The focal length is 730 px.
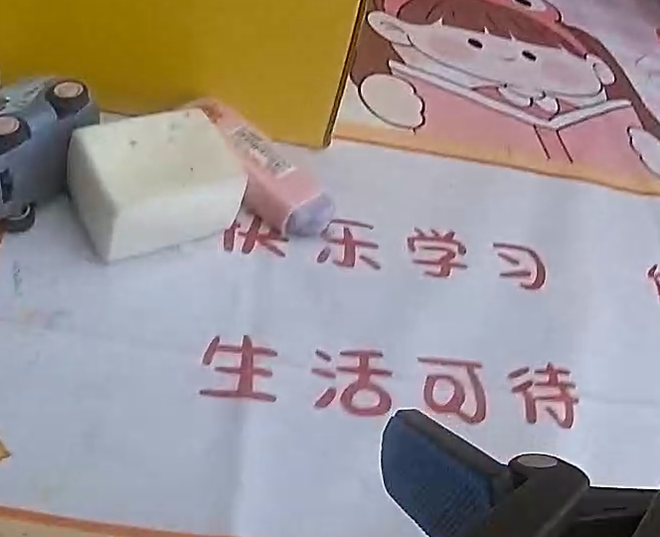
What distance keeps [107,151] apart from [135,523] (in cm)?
12.3

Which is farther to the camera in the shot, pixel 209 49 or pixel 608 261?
pixel 608 261

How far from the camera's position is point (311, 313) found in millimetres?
256

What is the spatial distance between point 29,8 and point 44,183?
3.00 inches

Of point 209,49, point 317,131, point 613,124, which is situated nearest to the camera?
point 209,49

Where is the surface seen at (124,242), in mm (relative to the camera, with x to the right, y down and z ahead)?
(-68, -9, 241)

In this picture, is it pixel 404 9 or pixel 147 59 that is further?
pixel 404 9

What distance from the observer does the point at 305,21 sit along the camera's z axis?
272mm

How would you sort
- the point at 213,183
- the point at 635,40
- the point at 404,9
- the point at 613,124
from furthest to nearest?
the point at 635,40
the point at 404,9
the point at 613,124
the point at 213,183

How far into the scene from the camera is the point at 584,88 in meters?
0.43

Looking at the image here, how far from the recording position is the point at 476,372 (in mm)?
257

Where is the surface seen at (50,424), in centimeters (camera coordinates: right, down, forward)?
(-8.0, 4.6, 20.2)

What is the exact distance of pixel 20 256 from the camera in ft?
0.79

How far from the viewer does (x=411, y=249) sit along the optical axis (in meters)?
0.29

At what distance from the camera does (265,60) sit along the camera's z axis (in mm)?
284

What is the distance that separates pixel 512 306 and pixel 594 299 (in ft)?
0.14

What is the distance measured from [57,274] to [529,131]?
0.818 ft

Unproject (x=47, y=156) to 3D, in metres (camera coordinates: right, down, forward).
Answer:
(-0.097, -0.039, 0.242)

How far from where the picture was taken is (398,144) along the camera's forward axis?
0.34m

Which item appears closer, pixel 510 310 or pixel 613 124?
pixel 510 310

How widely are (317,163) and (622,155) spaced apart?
182 millimetres

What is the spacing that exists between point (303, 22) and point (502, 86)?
0.17 m

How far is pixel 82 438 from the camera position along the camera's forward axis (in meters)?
0.20
